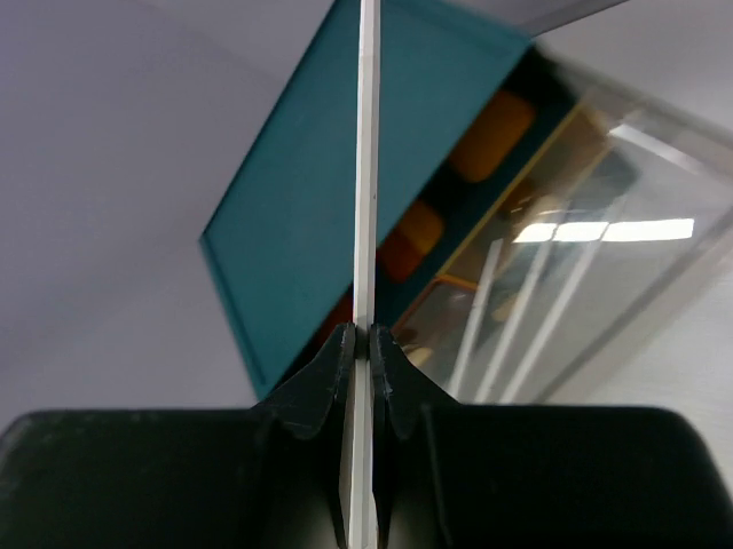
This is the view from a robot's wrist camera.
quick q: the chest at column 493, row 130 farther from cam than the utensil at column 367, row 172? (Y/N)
Y

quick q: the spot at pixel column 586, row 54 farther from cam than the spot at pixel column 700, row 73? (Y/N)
Y

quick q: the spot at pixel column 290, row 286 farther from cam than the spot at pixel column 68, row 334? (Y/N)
N

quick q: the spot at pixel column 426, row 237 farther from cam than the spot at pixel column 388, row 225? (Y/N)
Y

